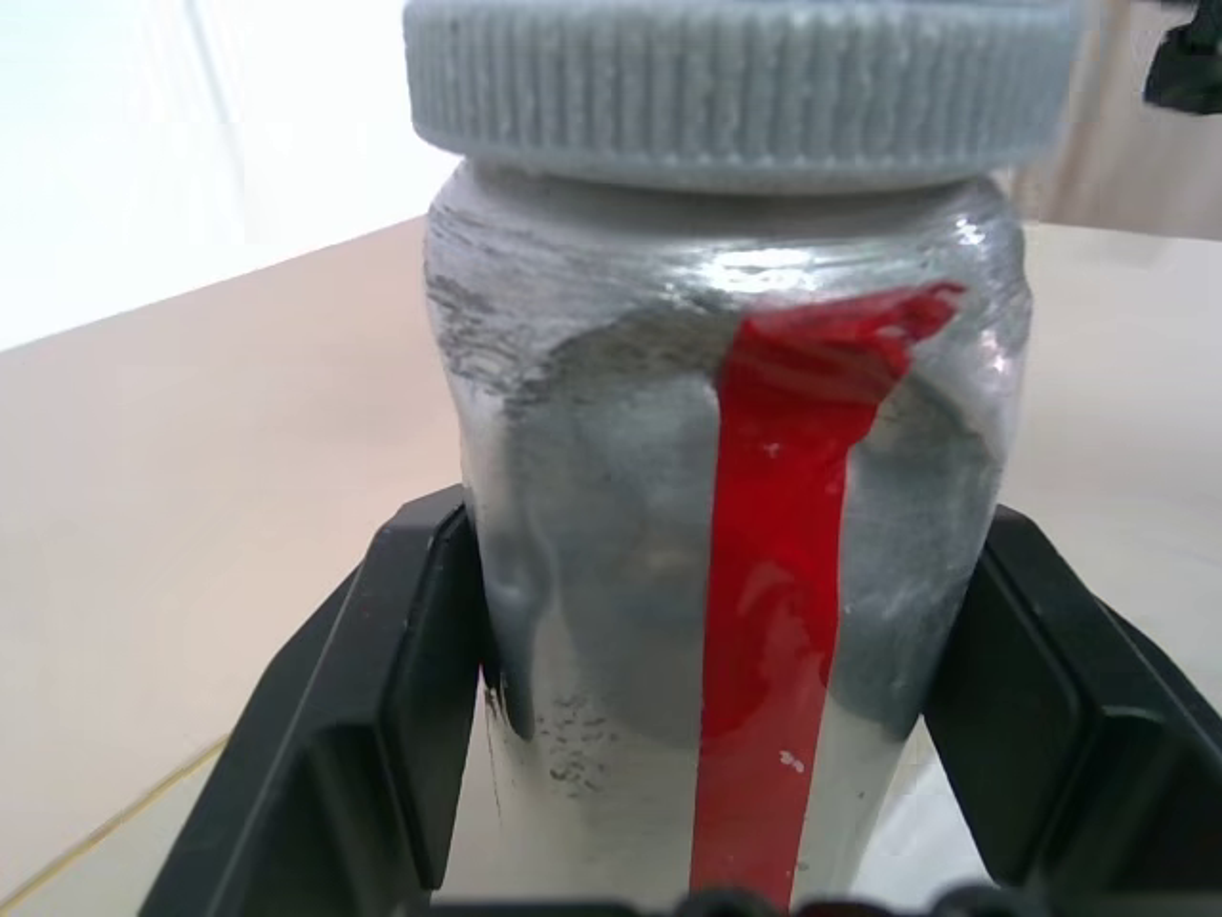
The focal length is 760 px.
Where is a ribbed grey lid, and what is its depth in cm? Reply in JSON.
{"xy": [734, 85], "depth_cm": 5.2}
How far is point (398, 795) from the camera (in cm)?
6.4
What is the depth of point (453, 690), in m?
0.077
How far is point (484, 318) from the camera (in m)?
0.061
